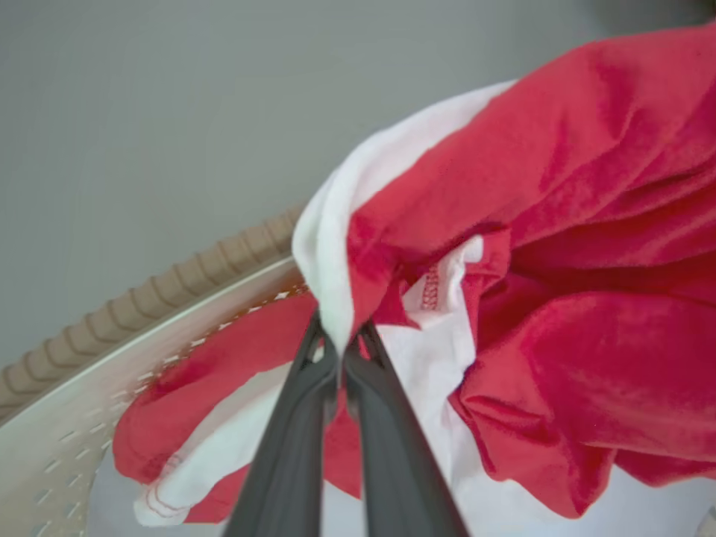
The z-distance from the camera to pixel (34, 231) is 25.6cm.
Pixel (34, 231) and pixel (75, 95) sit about 11.1cm from each other.
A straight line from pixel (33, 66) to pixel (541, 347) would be 40.2cm long.
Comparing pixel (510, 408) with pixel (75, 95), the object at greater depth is pixel (75, 95).
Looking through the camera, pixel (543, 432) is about 14.1cm away.
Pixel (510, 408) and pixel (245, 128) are 25.4cm apart.
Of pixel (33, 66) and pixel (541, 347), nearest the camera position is pixel (541, 347).
